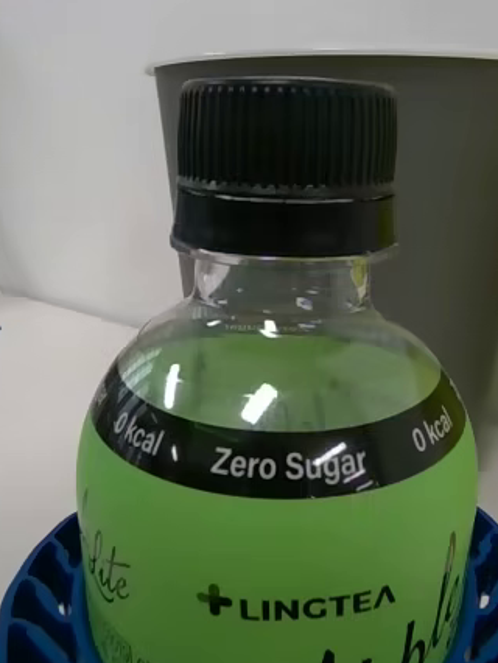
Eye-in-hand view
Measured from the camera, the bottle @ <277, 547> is 3 inches away.
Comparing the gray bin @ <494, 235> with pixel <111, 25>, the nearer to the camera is the gray bin @ <494, 235>.
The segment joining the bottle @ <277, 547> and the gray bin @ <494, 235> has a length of 8 inches.
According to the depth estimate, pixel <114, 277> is 24 inches from the camera.
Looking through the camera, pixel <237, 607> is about 3 inches away.
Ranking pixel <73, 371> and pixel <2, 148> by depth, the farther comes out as pixel <2, 148>.
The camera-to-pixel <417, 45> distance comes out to 14 inches.
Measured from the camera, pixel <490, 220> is 10 inches away.
